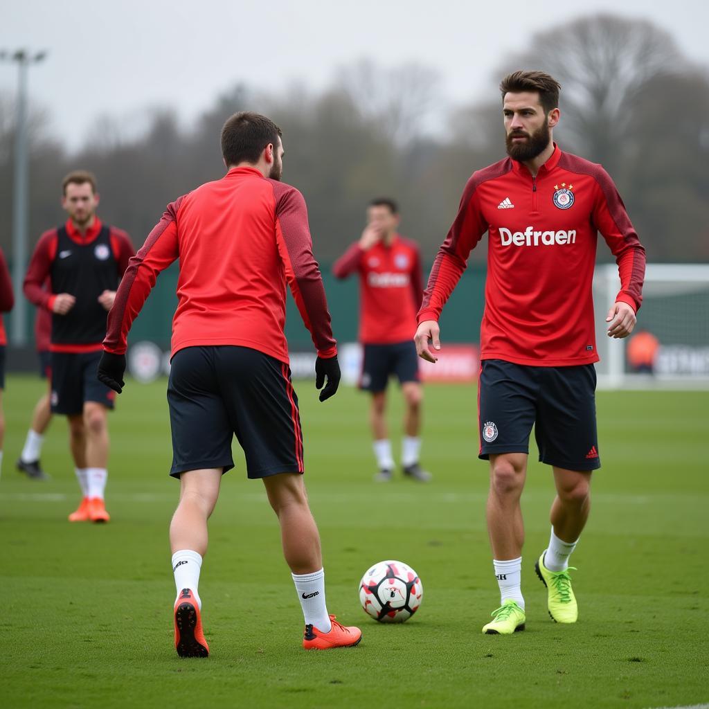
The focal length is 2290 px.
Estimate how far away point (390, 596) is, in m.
11.016
